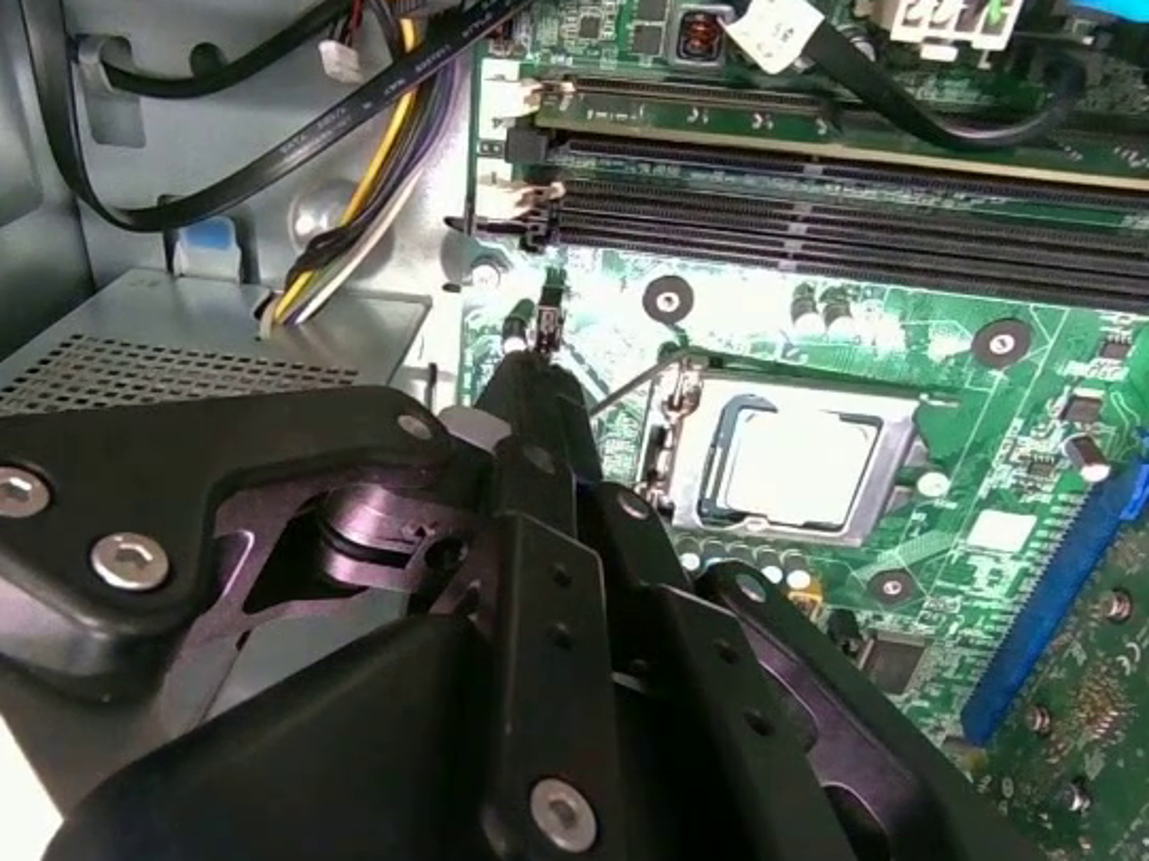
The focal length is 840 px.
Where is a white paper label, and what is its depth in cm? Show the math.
Position in the image: (774, 30)
Opposite edges: (750, 4), (801, 49)
Apparent span = √((801 − 750)² + (49 − 4)²) = 68 px
True span ≈ 1.2 cm
Distance from the camera = focal length × true span ÷ apparent span = 840 × 1.2 ÷ 68 = 14.8 cm
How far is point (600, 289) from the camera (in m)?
0.200
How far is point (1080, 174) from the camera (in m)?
0.136
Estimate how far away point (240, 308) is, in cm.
21.3
